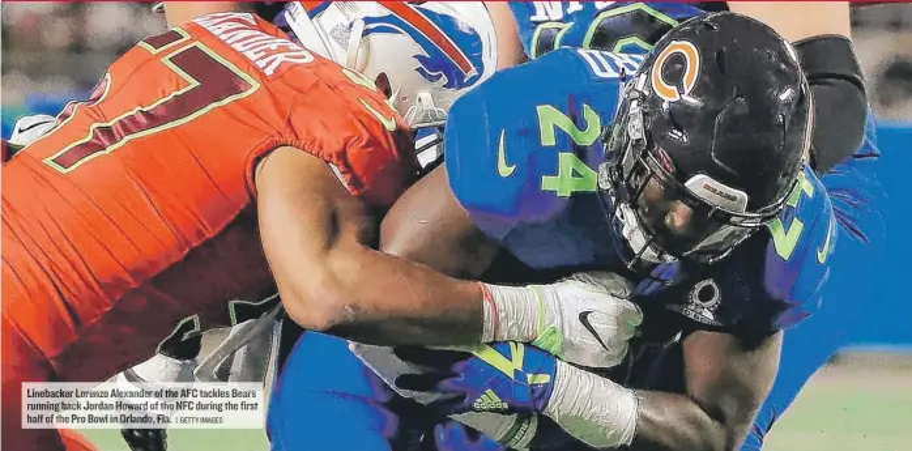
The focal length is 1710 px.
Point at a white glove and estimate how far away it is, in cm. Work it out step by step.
Position in the image: (567, 318)
Opposite edges: (485, 314), (642, 320)
Apparent size = sqrt((642 - 485)^2 + (320 - 314)^2) = 157 px
Physical size ≈ 19.7 cm
Depth = focal length * physical size / apparent size = 1710 * 19.7 / 157 = 214.6 cm
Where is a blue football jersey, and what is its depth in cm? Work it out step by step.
Position in the image: (565, 213)
Opposite edges: (452, 109), (815, 302)
Apparent size = sqrt((815 - 452)^2 + (302 - 109)^2) = 411 px
Physical size ≈ 50.5 cm
Depth = focal length * physical size / apparent size = 1710 * 50.5 / 411 = 210.1 cm
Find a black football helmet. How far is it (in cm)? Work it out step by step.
Position in the image: (706, 140)
Opposite edges: (643, 266), (763, 25)
Apparent size = sqrt((763 - 643)^2 + (266 - 25)^2) = 269 px
Physical size ≈ 31.1 cm
Depth = focal length * physical size / apparent size = 1710 * 31.1 / 269 = 197.7 cm
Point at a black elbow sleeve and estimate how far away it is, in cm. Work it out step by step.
Position in the image: (834, 98)
Opposite edges: (829, 35), (838, 164)
Apparent size = sqrt((838 - 829)^2 + (164 - 35)^2) = 129 px
Physical size ≈ 17.1 cm
Depth = focal length * physical size / apparent size = 1710 * 17.1 / 129 = 226.7 cm
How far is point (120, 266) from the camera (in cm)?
216.3
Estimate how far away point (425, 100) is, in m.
2.27
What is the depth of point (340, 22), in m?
2.32
